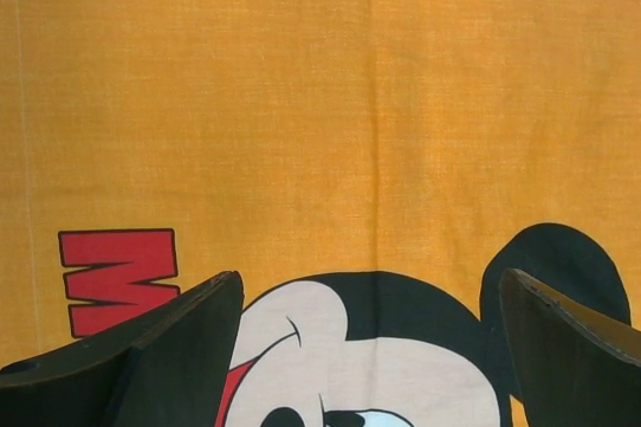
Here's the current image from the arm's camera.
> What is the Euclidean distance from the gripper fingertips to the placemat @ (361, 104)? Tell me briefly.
Measured at the fingertips, my distance to the placemat @ (361, 104) is 20.5 centimetres.
